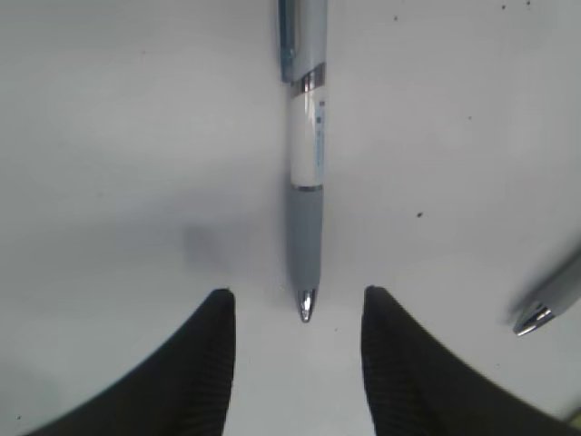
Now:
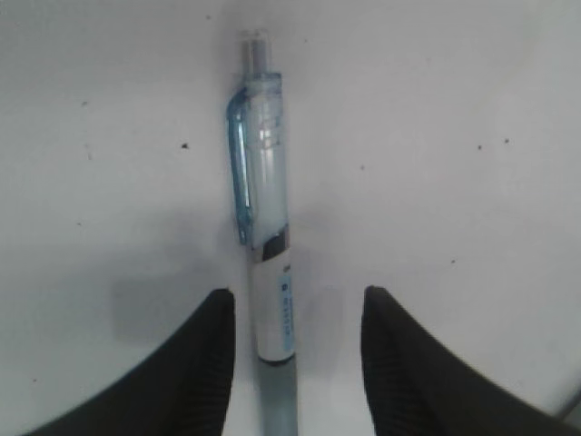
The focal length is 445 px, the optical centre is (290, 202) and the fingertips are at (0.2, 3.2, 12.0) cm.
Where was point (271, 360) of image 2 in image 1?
[303, 185]
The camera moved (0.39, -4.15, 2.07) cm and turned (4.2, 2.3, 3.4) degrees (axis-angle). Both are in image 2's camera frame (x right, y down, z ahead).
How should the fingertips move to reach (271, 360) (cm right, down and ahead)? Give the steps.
Same point in image 1: (303, 185)
Lens distortion: small
Without the rotation = (303, 185) rotated by (-4.2, -2.3, -3.4) degrees = (285, 217)
Parallax in y = 217 - 360 = -143 px
Pixels from centre = 217 - 202 = 15 px
Depth = (focal length * move down - pixels from centre * move ahead) / parallax = (445 * (-4.15) - 15 * 2.07) / (-143) = (-1846.75 - 31.05) / (-143) = -1877.8 / (-143) = 13.1 cm
Right of the camera = (x - centre x) * depth / focal length = (271 - 290) * 13.1 / 445 = -0.6 cm
Down from the camera = (y - centre y) * depth / focal length = (360 - 202) * 13.1 / 445 = 4.7 cm
From the fingertips = (right, down, depth) - fingertips = (-0.6, 4.7, 13.1) - (0.2, 3.2, 12.0) = (-0.8, 1.5, 1.1) cm
If I closed now, would that point be between the fingertips? maybe
